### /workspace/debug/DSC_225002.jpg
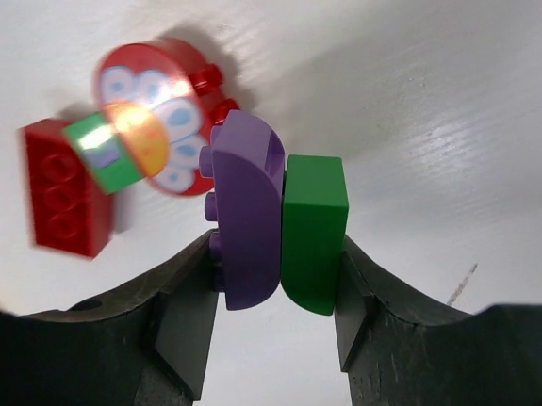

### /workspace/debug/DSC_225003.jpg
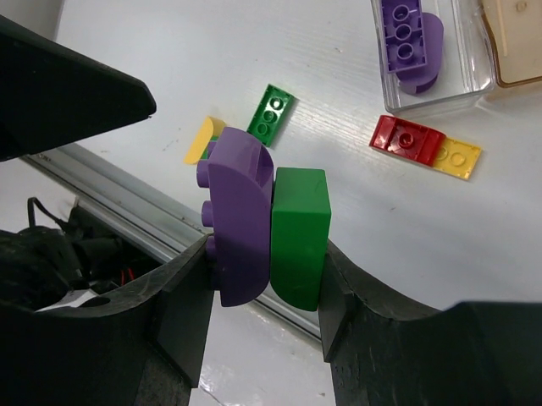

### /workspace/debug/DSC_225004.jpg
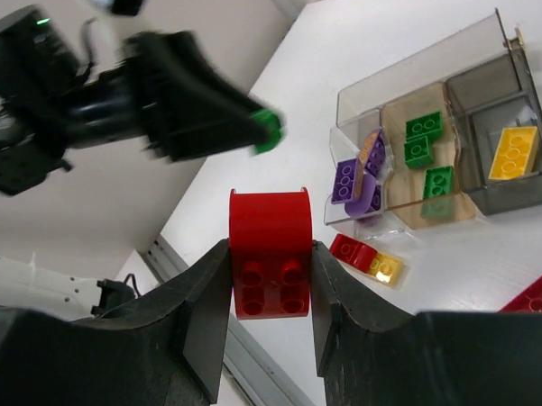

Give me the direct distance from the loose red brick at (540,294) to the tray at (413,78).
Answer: 33.7 centimeters
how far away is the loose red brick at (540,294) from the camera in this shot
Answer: 28.8 centimeters
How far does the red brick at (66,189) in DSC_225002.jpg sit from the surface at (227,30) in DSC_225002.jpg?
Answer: 10.4 centimeters
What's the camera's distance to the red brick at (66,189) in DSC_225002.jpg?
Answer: 17.7 centimeters
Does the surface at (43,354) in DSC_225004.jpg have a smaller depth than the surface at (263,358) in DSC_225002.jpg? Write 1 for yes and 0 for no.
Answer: 1
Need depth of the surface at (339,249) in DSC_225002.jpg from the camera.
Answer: 11.5 centimeters
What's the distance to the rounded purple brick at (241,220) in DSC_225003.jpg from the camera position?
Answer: 10.9 centimeters
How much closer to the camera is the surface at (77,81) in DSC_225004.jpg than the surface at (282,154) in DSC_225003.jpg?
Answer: 7.1 centimeters
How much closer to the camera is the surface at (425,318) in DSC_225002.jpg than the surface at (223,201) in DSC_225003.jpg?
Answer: 4.1 centimeters
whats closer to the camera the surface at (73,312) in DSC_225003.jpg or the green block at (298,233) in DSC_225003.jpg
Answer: the surface at (73,312) in DSC_225003.jpg
